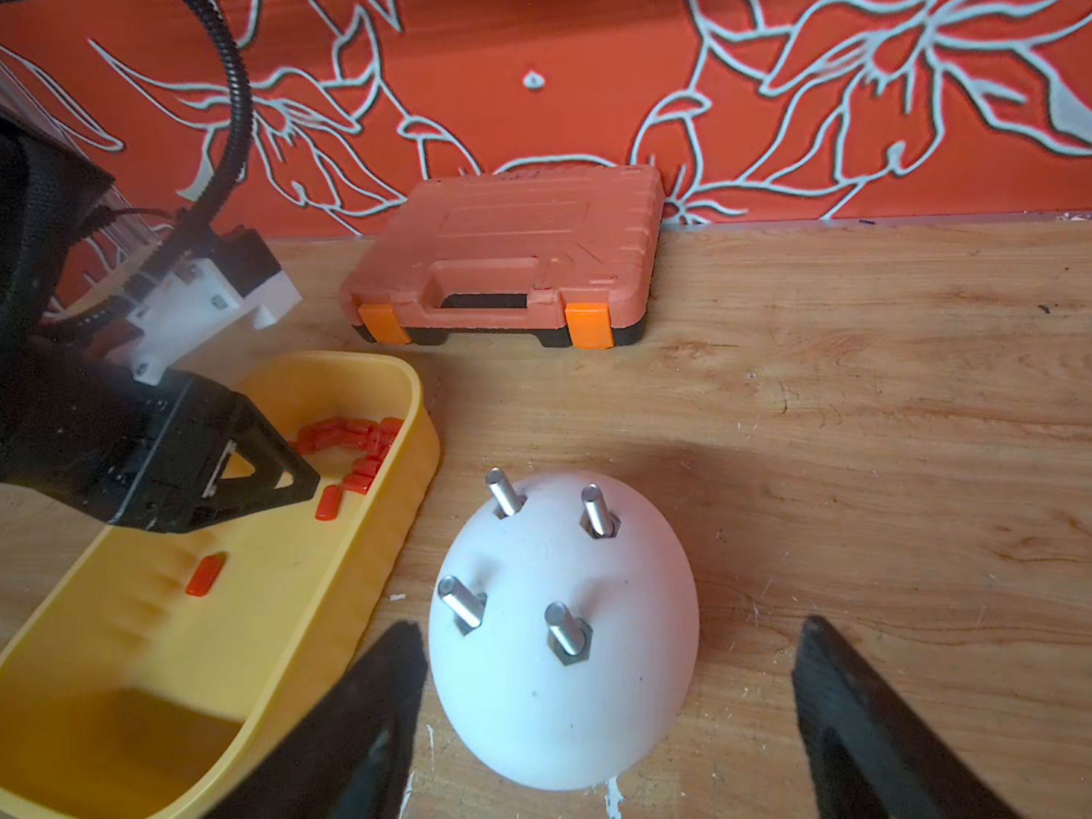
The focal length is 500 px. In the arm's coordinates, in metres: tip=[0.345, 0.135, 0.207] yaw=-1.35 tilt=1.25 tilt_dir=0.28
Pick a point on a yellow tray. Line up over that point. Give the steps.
Yellow tray: pixel (145, 690)
Where the gripper would land: (678, 794)
Offset right in the image ~ -0.311 m
Offset up in the image ~ 0.045 m
Image right, in the arm's axes = (cos(yaw), sin(yaw)) = (cos(-1.35), sin(-1.35)) = (0.219, -0.976)
Image up, in the arm's axes = (-sin(yaw), cos(yaw)) = (0.976, 0.219)
Move = offset right * image right + offset up * image up = -0.311 * (0.219, -0.976) + 0.045 * (0.976, 0.219) = (-0.024, 0.313) m
Target = tip + move = (0.345, 0.135) + (-0.024, 0.313) = (0.321, 0.448) m
Length of the move = sqrt((-0.024)**2 + 0.313**2) = 0.314 m
Lined up already (within 0.02 m)? 0.314 >= 0.02, so no
